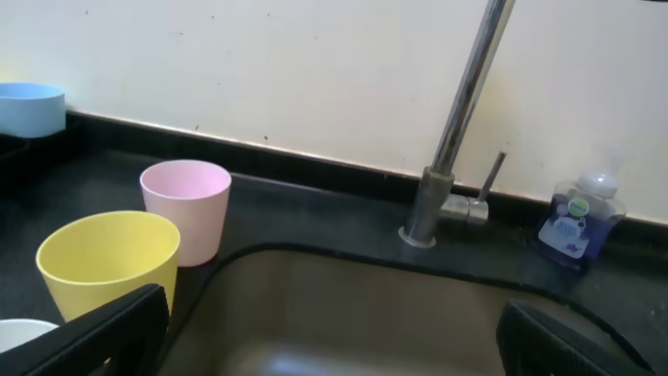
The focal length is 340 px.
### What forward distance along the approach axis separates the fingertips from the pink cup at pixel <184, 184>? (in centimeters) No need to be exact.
22 centimeters along the approach axis.

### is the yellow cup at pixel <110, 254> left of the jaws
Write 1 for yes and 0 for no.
1

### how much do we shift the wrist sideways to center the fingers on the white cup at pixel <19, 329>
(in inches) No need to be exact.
9 inches to the left, more or less.

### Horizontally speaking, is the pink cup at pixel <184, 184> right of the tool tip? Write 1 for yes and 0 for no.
0

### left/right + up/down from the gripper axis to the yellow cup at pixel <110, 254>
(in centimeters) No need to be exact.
It's 17 centimeters to the left and 9 centimeters down in the gripper's frame.

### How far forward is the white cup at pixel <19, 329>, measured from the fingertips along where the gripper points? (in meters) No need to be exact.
I'd say 0.08 meters.

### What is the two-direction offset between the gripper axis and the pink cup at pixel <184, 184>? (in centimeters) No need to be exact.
The sideways and vertical offset from the gripper's axis to the pink cup at pixel <184, 184> is 15 centimeters to the left and 8 centimeters down.

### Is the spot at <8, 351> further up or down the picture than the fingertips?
The spot at <8, 351> is further down in the picture.

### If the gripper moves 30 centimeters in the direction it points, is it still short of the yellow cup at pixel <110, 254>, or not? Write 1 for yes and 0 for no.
0

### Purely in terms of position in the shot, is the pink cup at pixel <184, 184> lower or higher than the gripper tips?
In the shot, the pink cup at pixel <184, 184> appears higher than the gripper tips.

